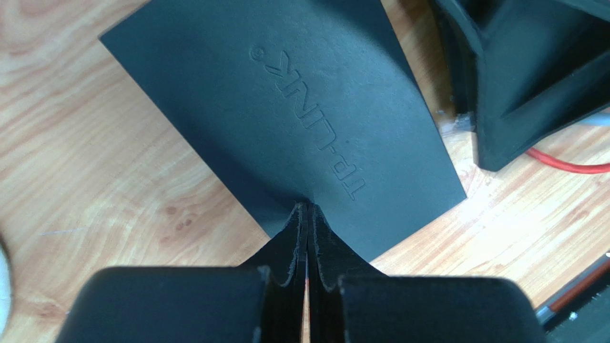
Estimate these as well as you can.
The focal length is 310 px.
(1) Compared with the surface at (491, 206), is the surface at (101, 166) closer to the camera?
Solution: Yes.
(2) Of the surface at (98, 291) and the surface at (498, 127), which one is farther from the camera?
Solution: The surface at (498, 127).
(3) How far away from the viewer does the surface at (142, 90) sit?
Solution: 5.6in.
